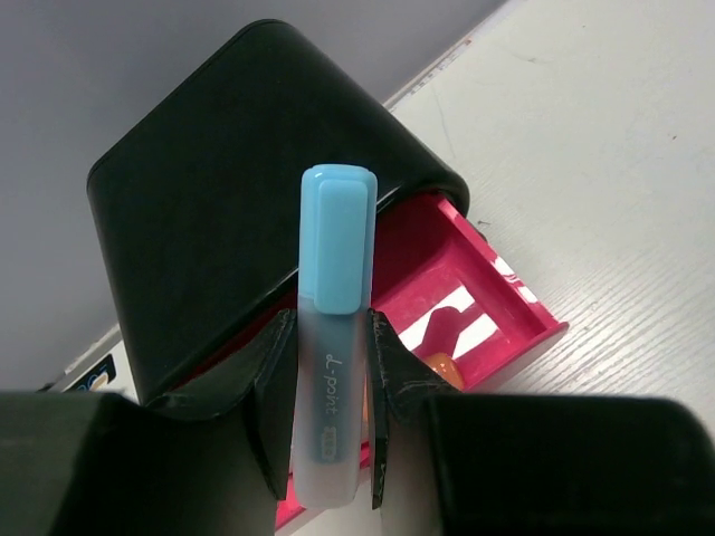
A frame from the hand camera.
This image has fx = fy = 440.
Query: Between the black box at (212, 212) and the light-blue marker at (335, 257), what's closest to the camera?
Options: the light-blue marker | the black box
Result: the light-blue marker
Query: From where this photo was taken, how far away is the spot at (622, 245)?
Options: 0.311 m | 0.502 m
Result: 0.311 m
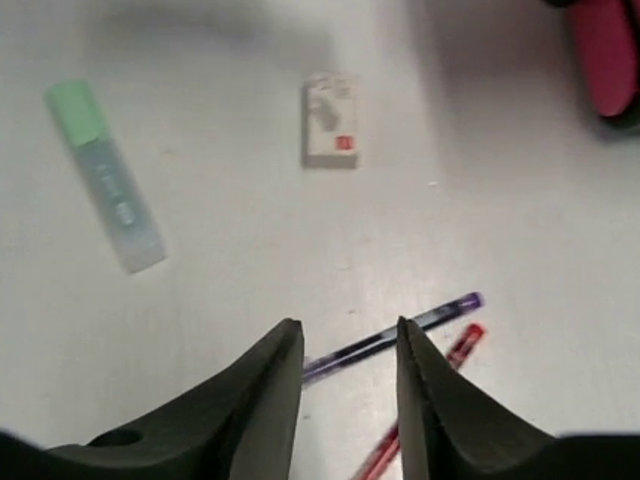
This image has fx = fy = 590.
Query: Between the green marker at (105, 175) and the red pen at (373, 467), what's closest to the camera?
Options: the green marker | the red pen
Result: the red pen
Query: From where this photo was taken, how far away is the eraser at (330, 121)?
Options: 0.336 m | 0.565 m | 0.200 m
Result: 0.336 m
